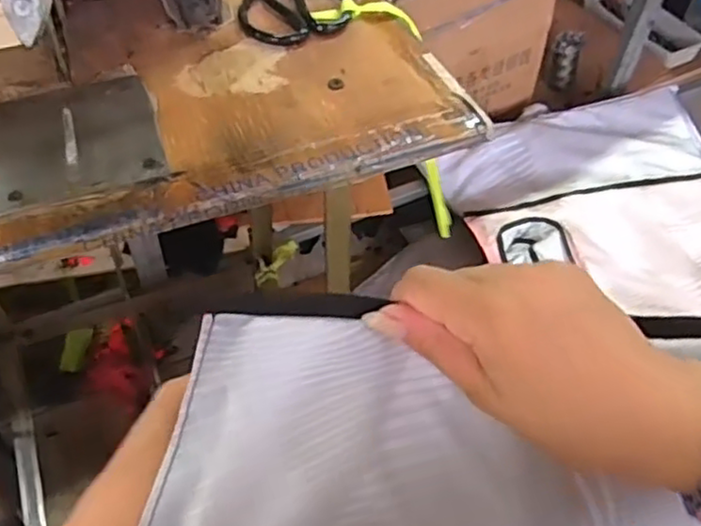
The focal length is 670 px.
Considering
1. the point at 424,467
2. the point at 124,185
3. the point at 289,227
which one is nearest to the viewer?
the point at 424,467

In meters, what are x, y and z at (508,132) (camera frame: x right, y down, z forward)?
(0.297, -0.249, 1.297)

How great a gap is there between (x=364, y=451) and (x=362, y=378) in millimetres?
31

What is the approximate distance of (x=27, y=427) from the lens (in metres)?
0.952

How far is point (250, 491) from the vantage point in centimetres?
28.7

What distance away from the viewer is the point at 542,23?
1.249 m

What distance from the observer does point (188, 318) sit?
45.79 inches

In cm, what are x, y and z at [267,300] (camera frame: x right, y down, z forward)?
(-14.4, 6.4, 116.2)

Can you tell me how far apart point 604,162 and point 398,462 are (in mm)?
1067

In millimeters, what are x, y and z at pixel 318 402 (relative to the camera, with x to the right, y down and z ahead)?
(-14, 60, 297)

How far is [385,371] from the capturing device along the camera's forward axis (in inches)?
12.36

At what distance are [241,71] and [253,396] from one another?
1.182 ft

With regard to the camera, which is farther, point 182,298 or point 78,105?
point 182,298

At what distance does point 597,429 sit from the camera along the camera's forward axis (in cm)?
28.2

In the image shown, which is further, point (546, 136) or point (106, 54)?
point (546, 136)

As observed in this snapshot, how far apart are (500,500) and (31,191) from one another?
0.367 m

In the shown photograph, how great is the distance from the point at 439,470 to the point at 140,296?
2.974 ft

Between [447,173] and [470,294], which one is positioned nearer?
[470,294]

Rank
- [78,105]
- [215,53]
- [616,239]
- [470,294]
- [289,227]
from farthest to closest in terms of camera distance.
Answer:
[289,227]
[616,239]
[215,53]
[78,105]
[470,294]

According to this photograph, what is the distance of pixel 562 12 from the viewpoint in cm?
159.6

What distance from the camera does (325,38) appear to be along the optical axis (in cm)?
59.9

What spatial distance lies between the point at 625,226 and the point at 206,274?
0.691 m

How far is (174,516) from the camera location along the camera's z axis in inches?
11.09
